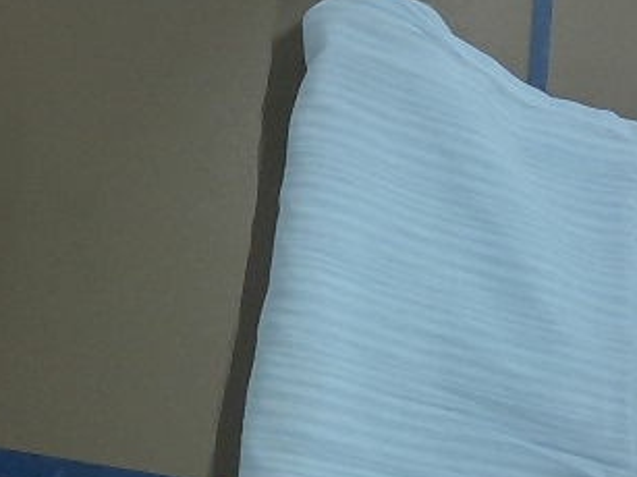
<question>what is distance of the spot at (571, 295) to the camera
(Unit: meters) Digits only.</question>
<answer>0.389</answer>
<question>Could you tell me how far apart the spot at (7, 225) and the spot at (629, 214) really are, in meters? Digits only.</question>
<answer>0.256</answer>
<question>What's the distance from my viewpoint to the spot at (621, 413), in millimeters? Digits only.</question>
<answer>385</answer>
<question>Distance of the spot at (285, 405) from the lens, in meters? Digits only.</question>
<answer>0.321</answer>
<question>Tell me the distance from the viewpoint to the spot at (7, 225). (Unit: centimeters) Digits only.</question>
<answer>30.5</answer>
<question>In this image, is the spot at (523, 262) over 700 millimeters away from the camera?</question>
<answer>No.</answer>
